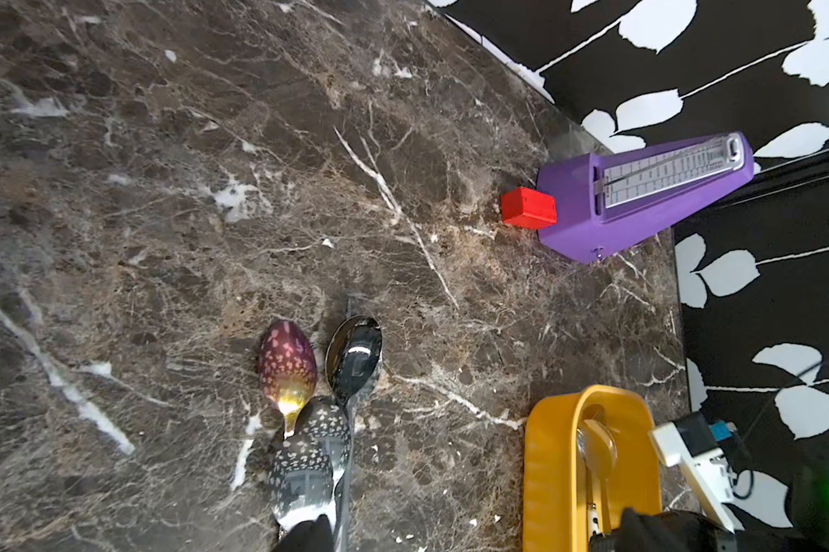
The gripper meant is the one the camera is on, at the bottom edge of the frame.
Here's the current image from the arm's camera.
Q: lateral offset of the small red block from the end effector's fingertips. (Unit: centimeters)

6.0 right

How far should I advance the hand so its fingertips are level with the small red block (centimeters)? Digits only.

35.8

